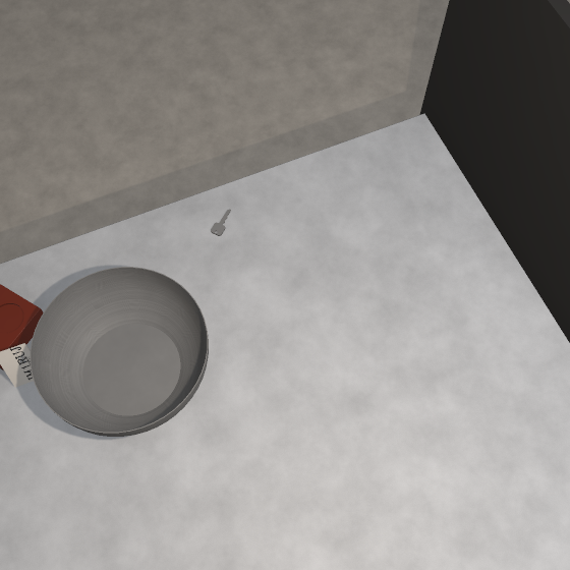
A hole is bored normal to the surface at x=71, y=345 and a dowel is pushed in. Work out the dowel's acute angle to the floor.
42°
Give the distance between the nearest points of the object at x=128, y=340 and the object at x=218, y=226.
14.3 cm
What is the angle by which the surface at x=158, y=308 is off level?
49°
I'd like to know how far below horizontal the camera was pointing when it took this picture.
64°
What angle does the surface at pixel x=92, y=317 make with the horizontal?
50°
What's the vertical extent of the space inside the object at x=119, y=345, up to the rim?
8.8 cm
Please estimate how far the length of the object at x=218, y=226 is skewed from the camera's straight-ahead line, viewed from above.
27°
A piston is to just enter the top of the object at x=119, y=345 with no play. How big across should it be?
22.6 cm
